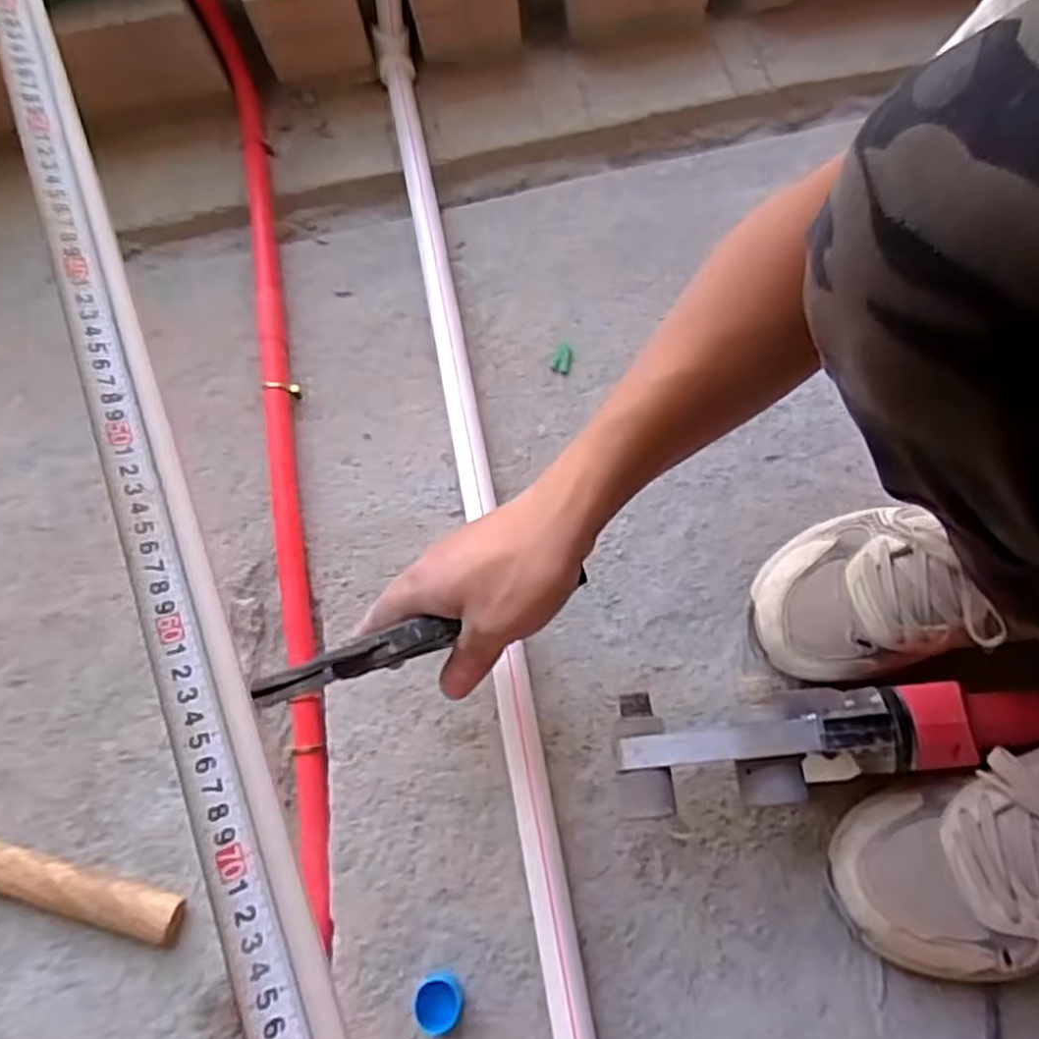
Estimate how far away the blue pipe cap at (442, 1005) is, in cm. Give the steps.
Opposite edges: (438, 972), (438, 1038)
True size ≈ 4.2 cm
Size in pixels = 1038 - 972 = 66 px
Focal length ≈ 770 px
Distance = focal length · true size / size in pixels = 770 · 4.2 / 66 = 49.0 cm
